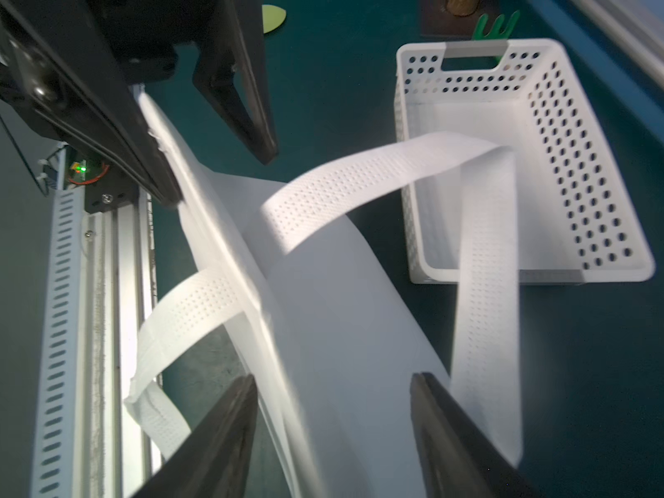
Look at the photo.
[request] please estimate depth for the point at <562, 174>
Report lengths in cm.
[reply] 36.5 centimeters
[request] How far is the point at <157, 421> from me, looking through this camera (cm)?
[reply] 30.2 centimeters
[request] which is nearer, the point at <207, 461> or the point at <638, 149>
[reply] the point at <207, 461>
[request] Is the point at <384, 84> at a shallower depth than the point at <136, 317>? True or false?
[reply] false
